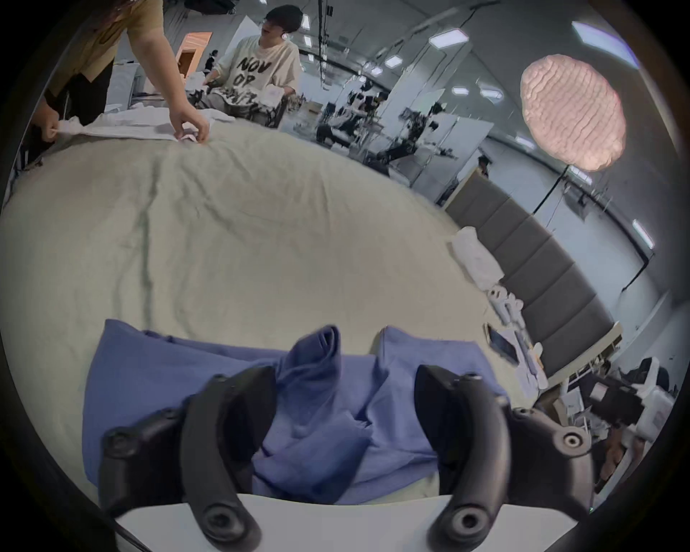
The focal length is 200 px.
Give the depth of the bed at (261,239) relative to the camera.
about 24.4 cm
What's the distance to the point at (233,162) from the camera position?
about 34.6 cm
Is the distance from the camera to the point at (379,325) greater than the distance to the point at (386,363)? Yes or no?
yes
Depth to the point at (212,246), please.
about 19.7 cm
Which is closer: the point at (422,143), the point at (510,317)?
the point at (510,317)
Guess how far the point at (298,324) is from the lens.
about 19.2 cm
